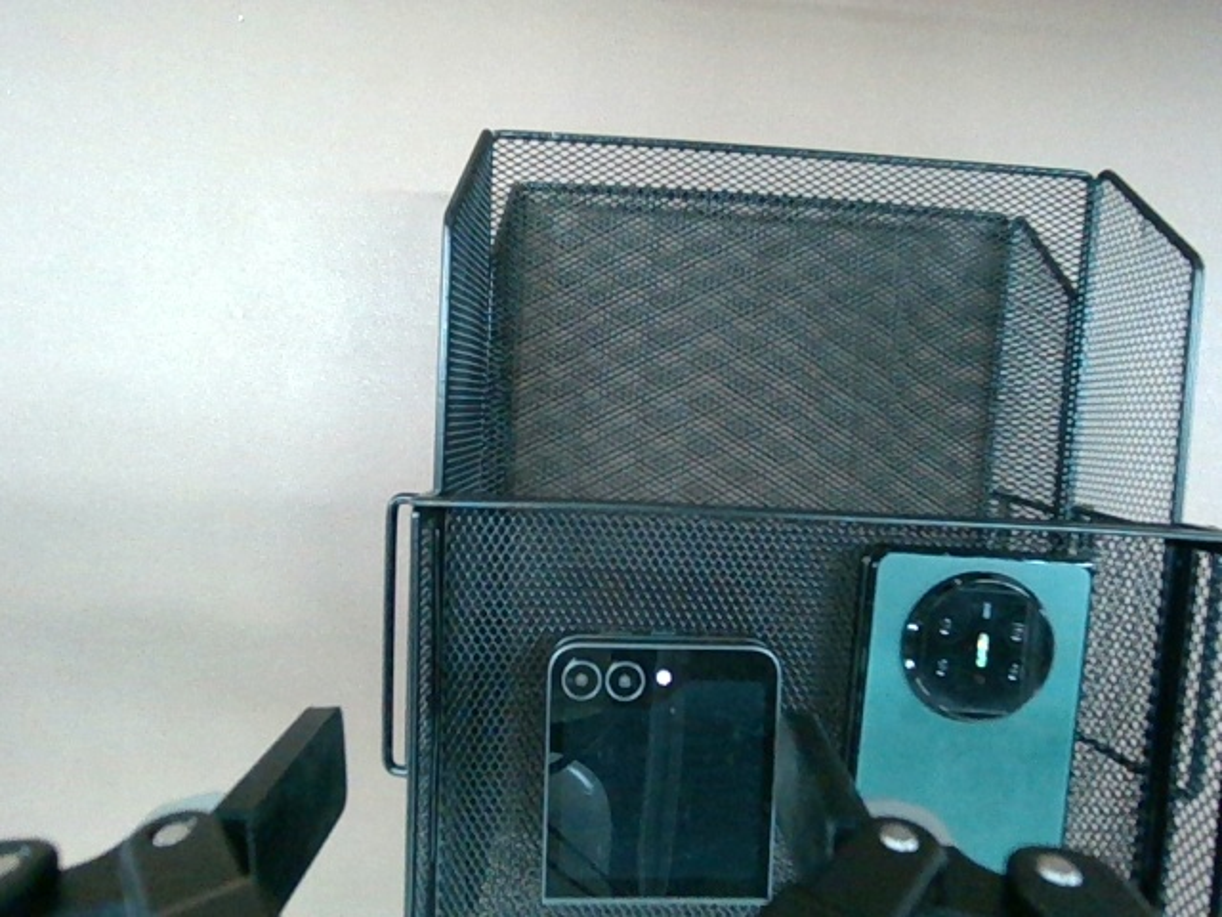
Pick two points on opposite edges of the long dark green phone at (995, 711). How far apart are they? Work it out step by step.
Real size ≈ 6.8 cm
Edges: (858, 699), (1075, 718)
Size in pixels = √((1075 - 858)² + (718 - 699)²) = 218 px
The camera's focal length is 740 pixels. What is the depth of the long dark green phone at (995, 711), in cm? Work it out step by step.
Distance from the camera = focal length · real size / size in pixels = 740 · 6.8 / 218 = 23.1 cm
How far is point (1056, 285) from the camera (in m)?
0.313
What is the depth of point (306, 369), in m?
0.356
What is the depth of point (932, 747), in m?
0.229
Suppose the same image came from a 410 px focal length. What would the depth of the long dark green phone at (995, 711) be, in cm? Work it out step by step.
Distance from the camera = focal length · real size / size in pixels = 410 · 6.8 / 218 = 12.8 cm
